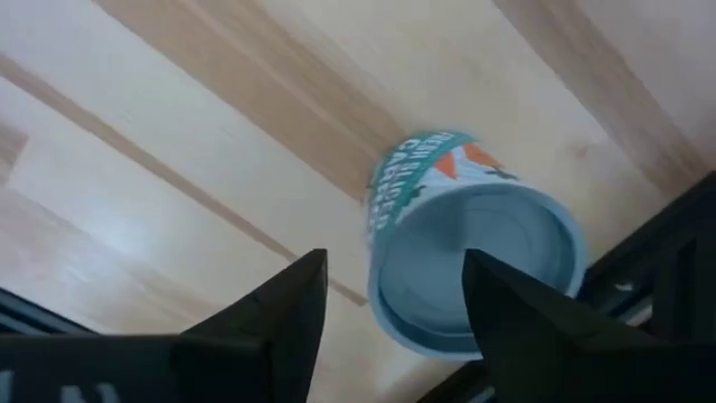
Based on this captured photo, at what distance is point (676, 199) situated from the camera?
0.153 m

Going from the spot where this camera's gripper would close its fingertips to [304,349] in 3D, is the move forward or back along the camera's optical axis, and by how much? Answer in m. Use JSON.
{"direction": "back", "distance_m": 0.027}

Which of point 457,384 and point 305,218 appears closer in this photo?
point 305,218

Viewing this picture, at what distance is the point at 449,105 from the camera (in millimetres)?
140

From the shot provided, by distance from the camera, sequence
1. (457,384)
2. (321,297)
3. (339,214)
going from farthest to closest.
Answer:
(457,384), (339,214), (321,297)

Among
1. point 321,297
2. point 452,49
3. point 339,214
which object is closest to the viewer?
point 321,297

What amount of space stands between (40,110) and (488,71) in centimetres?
17.7

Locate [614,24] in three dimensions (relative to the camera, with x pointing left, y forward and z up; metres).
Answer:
(-0.090, 0.128, 0.065)

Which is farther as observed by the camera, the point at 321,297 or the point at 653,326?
the point at 653,326

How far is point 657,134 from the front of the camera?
0.469ft

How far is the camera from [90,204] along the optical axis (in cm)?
16.0

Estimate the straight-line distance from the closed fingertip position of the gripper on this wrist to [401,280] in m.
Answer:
0.006

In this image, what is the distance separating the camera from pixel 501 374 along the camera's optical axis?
3.40 inches

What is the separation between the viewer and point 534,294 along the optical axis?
2.96 inches

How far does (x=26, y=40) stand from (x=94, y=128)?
36 millimetres

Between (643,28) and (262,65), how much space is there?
0.456 ft

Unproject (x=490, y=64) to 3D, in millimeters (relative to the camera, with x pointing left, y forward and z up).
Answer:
(-48, 134, 52)

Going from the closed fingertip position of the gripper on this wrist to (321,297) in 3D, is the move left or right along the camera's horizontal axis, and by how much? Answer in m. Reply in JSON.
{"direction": "left", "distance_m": 0.021}

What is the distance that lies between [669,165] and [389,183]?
0.122m

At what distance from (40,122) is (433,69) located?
15.9 cm

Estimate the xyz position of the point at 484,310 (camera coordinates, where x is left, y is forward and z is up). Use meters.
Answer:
(-0.032, 0.094, -0.027)

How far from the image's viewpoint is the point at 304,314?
79mm

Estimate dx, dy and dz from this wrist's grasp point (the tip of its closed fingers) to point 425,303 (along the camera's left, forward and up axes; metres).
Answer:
(-0.010, 0.007, -0.013)

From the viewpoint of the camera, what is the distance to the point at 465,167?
0.330ft

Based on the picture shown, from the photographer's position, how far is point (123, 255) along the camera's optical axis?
170 mm

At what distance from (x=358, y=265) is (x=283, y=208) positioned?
0.043 m

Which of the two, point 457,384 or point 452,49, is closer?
point 452,49
